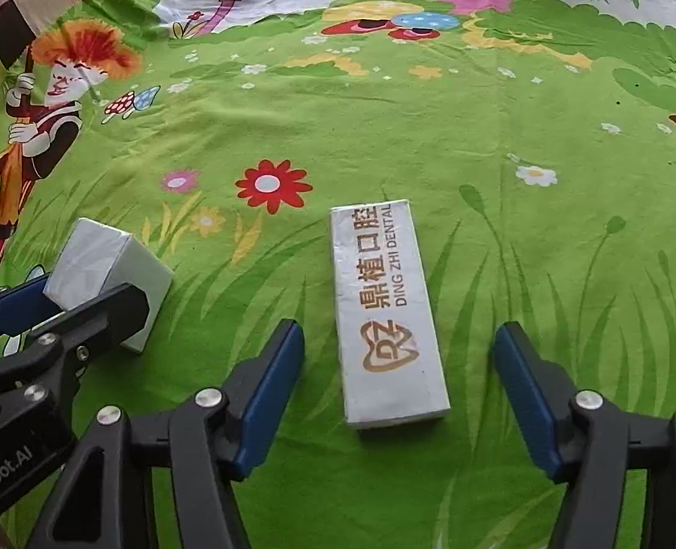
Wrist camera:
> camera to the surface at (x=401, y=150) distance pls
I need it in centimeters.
16.9
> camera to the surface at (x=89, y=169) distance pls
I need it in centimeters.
21.0
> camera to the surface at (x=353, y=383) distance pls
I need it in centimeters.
10.6
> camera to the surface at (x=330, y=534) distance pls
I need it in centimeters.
9.9
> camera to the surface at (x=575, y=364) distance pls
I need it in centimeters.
10.8
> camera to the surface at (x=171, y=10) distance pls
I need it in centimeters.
29.9
